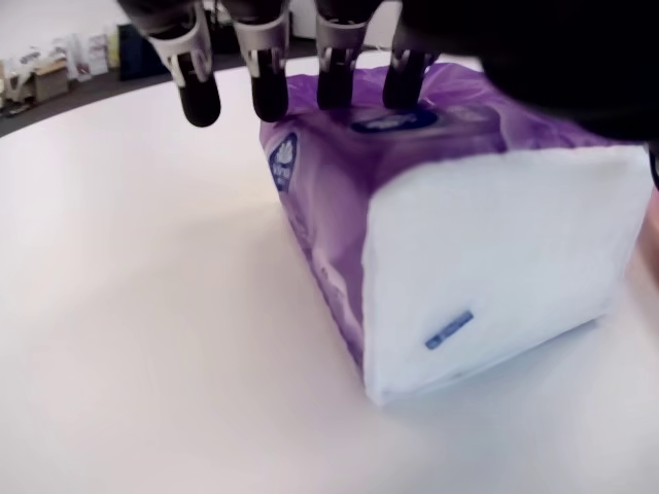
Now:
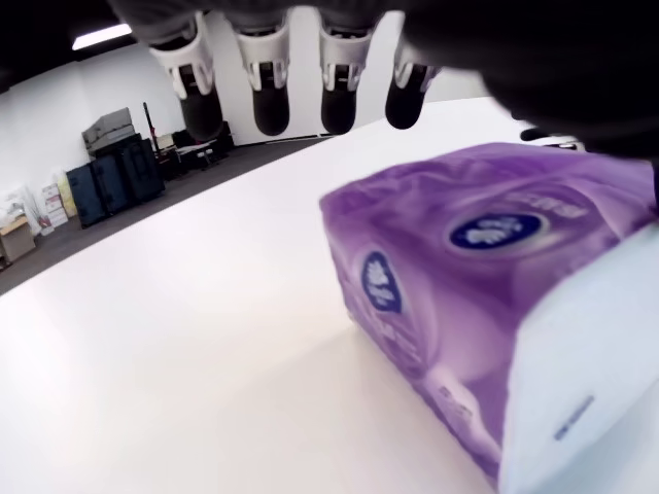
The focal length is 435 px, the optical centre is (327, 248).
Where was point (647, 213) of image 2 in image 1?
on the gripper
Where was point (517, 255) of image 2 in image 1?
on the gripper
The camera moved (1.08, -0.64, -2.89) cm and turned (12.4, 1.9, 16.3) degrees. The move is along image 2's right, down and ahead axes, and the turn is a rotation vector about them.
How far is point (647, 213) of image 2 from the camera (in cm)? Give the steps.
In image 1: it moves with the camera, so can't triangulate
Estimated depth ≈ 7.6 cm
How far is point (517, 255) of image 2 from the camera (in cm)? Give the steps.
In image 1: it moves with the camera, so can't triangulate
Estimated depth ≈ 7.9 cm
